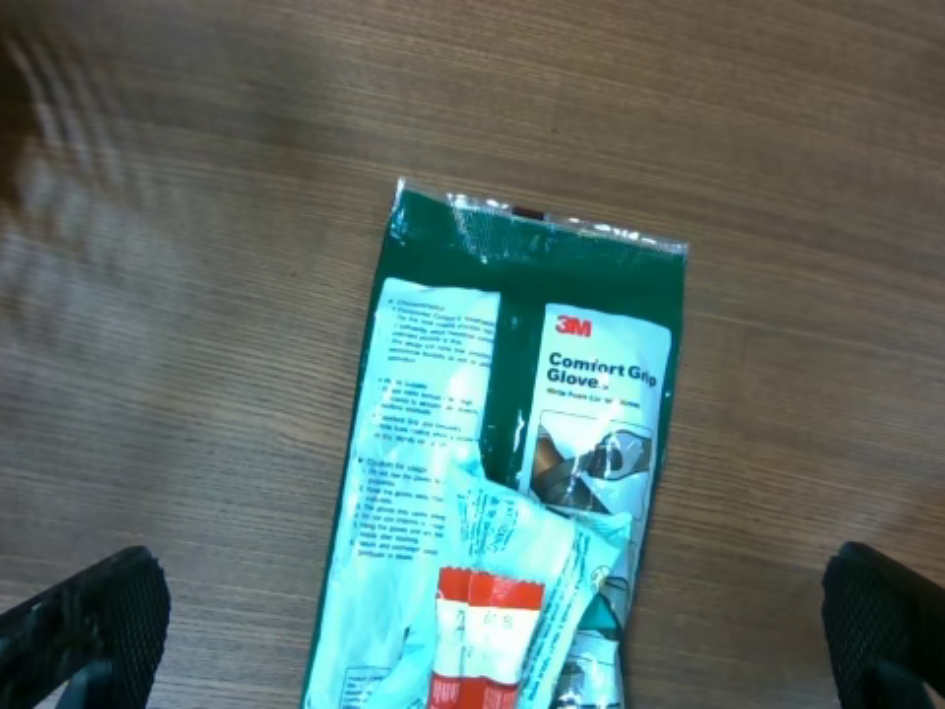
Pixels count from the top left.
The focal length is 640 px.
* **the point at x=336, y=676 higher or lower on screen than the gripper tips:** Lower.
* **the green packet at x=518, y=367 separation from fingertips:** 7 in.
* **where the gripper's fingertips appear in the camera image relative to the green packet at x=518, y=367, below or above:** Below.
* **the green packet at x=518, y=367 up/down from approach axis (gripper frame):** Down 2 in.
